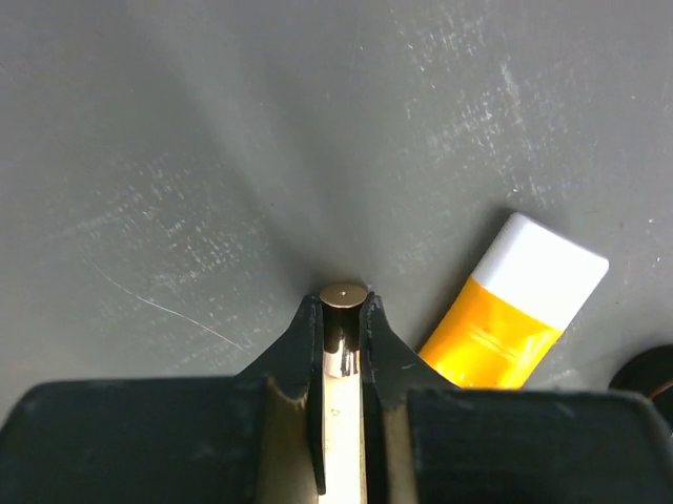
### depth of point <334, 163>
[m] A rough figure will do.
0.13 m.

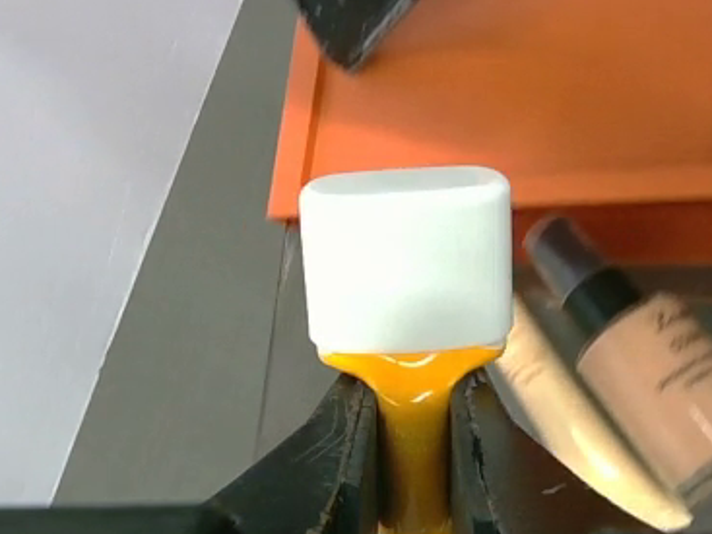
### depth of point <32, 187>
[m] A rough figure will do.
0.46 m.

